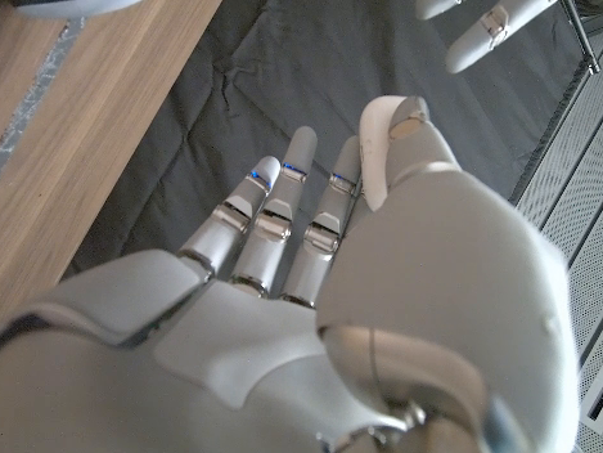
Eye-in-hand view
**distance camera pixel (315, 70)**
544 millimetres

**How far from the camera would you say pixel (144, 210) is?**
482 millimetres

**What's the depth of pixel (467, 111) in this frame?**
678 millimetres

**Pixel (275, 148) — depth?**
538 millimetres

